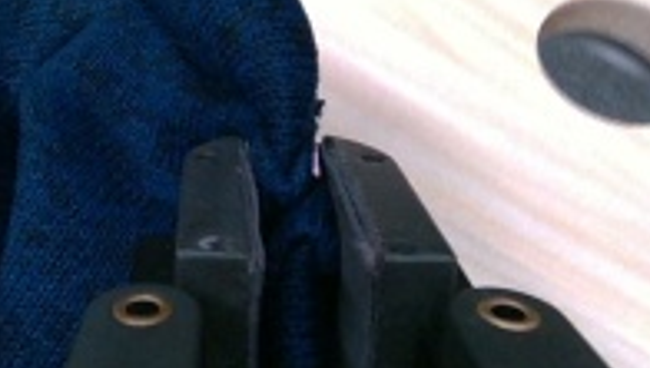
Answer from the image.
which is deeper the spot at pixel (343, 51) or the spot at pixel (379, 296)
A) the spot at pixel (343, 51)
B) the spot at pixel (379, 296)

A

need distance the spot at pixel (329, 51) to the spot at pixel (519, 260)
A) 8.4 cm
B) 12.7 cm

A

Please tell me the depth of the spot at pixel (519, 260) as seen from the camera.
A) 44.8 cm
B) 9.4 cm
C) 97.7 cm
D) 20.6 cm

D

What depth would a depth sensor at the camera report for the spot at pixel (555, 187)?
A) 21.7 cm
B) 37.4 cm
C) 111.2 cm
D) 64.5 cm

A

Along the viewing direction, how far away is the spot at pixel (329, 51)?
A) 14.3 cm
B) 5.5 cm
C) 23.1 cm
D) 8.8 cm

C

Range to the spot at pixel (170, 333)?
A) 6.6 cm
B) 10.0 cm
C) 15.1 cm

A

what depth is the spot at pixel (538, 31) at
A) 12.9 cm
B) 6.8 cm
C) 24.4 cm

C

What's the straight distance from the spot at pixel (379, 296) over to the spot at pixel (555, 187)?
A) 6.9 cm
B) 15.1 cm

B

